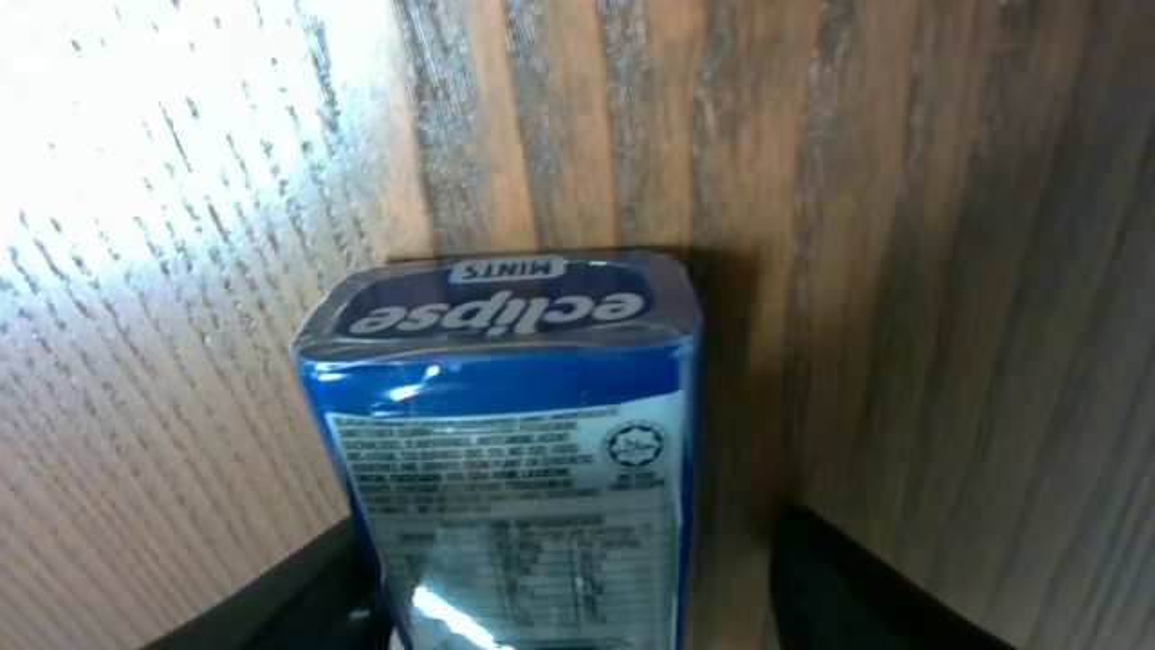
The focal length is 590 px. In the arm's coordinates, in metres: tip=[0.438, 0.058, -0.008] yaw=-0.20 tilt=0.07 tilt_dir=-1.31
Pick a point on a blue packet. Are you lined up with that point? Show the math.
Blue packet: at (498, 369)
Going straight down, the gripper lands at: (575, 527)
Offset right in the picture ≈ -0.007 m
Offset up in the picture ≈ 0.046 m
Picture right, in the arm's axes = (cos(yaw), sin(yaw)) = (cos(-0.20), sin(-0.20)) = (0.980, -0.199)
Picture up, in the arm's axes = (-sin(yaw), cos(yaw)) = (0.199, 0.980)
Move = offset right * picture right + offset up * picture up = -0.007 * (0.980, -0.199) + 0.046 * (0.199, 0.980) = (0.002, 0.046) m
Target = tip + move = (0.438, 0.058) + (0.002, 0.046) = (0.440, 0.104) m
Length of the move = sqrt(0.002^2 + 0.046^2) = 0.046 m
Lined up (within 0.02 m)? 0.046 >= 0.02, so no
